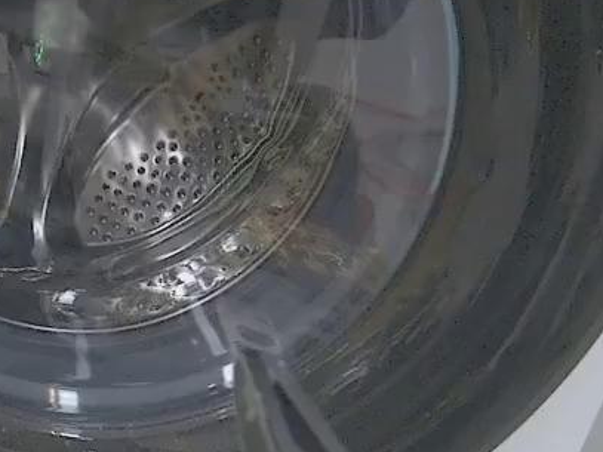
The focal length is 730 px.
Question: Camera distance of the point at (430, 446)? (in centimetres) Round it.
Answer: 40 cm

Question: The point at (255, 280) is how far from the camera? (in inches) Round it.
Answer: 16 in

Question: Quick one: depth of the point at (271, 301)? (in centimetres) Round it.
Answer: 41 cm

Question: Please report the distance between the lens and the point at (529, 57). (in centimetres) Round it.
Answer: 35 cm

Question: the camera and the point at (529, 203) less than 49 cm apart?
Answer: Yes

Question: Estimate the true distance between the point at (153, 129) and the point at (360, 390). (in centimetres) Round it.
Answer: 17 cm

